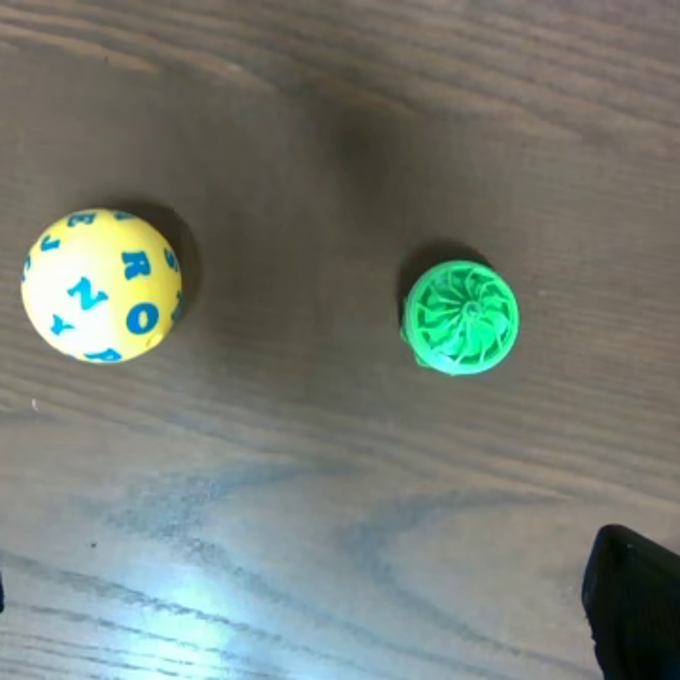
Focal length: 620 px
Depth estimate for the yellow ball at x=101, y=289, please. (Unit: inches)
Depth: 9.3 in.
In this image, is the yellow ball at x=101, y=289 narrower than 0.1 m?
yep
